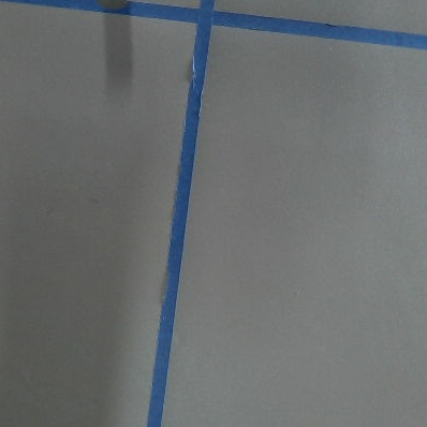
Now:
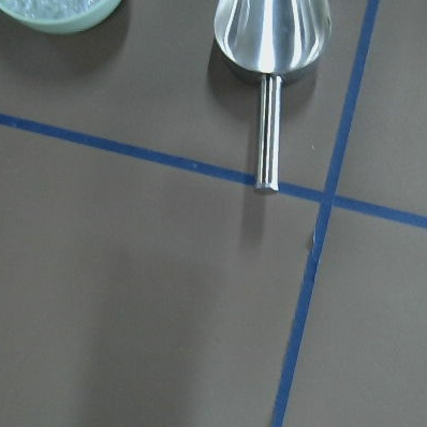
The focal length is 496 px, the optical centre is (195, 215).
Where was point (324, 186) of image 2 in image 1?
[200, 1]
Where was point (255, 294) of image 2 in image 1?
[132, 143]
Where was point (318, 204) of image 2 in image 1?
[194, 25]
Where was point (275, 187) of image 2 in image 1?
out of view
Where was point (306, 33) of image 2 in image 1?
out of view
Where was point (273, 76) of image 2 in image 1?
out of view
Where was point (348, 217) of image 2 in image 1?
[231, 35]
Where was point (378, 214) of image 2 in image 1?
[266, 27]
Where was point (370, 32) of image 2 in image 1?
out of view
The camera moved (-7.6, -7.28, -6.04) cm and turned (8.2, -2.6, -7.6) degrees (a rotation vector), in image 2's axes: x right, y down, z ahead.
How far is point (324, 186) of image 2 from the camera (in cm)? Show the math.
Match in image 1: (200, 1)
Lens distortion: small
With the camera's turn undone = (200, 1) rotated by (-8.2, 2.6, 7.6) degrees = (244, 84)
Disparity in y = 84 - 186 = -102 px
Pixels from centre = 84 - 215 = -131 px
Depth = (focal length * move down - pixels from centre * move ahead) / disparity = (496 * (-7.28) - (-131) * (-6.04)) / (-102) = (-3610.88 - 791.24) / (-102) = -4402.12 / (-102) = 43.2 cm
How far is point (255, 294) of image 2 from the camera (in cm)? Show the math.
Match in image 1: (132, 143)
Lens distortion: small
With the camera's turn undone = (132, 143) rotated by (-8.2, 2.6, 7.6) degrees = (161, 208)
Disparity in x = 161 - 255 = -94 px
Pixels from centre = 161 - 195 = -34 px
Depth = (focal length * move right - pixels from centre * move ahead) / disparity = (496 * (-7.6) - (-34) * (-6.04)) / (-94) = (-3769.6 - 205.36) / (-94) = -3974.96 / (-94) = 42.3 cm
